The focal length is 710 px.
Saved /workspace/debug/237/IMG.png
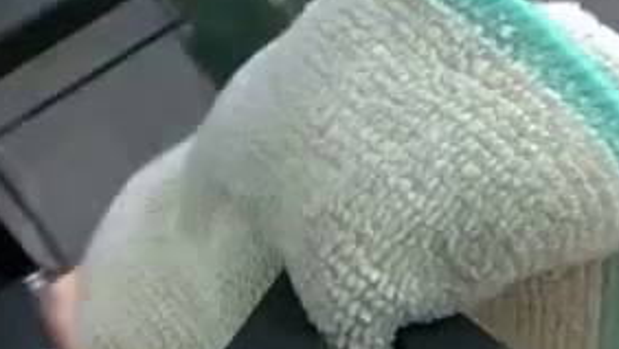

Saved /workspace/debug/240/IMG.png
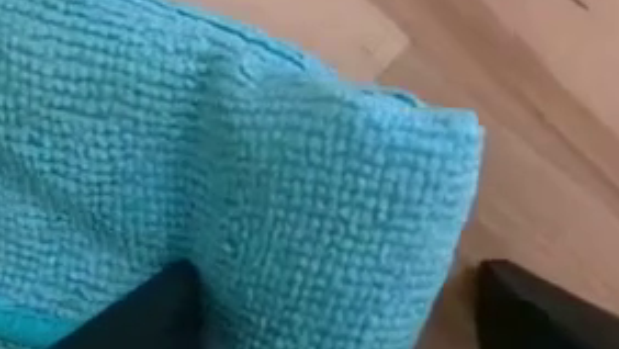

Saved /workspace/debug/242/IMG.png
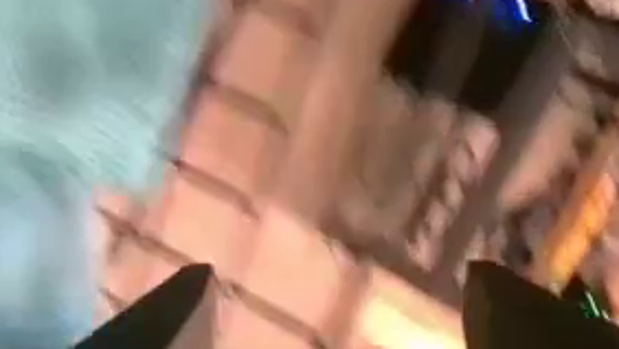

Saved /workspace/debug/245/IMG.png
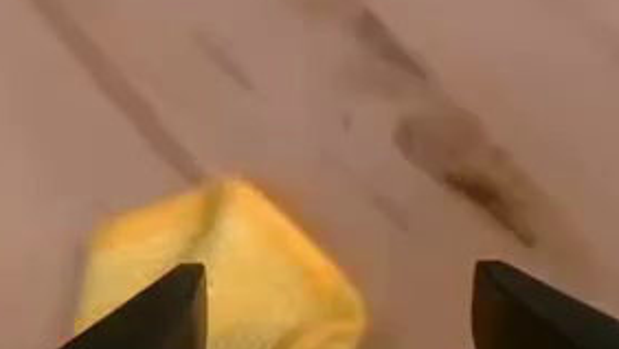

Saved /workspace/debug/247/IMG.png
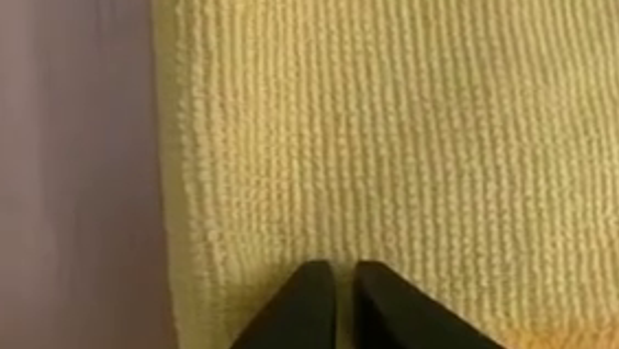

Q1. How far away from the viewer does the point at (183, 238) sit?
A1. Approximately 102 mm.

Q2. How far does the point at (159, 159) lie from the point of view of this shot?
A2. Approximately 108 mm.

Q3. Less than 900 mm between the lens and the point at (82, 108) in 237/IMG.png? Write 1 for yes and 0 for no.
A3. 0

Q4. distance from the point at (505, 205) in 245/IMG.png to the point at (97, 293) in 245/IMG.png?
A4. Approximately 82 mm.

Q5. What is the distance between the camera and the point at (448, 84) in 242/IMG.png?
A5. Approximately 2849 mm.

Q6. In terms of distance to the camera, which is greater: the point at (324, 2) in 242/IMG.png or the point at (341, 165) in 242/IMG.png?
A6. The point at (341, 165) in 242/IMG.png.

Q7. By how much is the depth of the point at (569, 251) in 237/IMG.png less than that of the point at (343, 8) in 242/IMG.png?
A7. 2266 mm.

